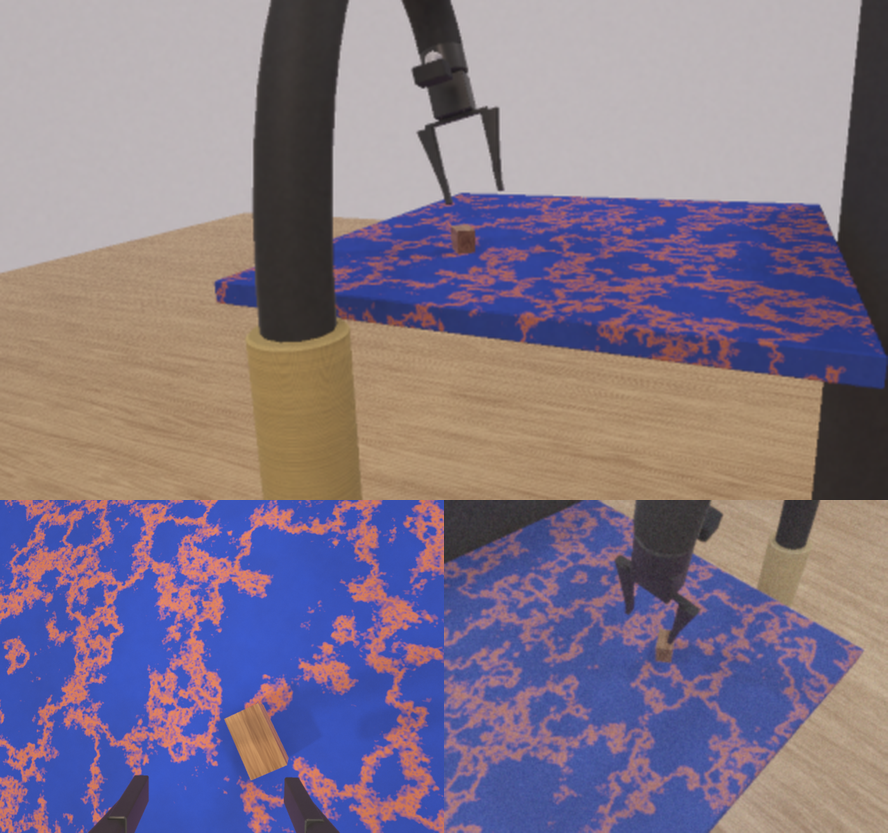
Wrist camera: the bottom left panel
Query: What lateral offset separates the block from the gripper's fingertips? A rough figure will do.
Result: Right 26 millimeters.
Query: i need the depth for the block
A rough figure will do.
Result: 193 millimeters.
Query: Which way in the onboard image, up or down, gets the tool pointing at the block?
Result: Up.
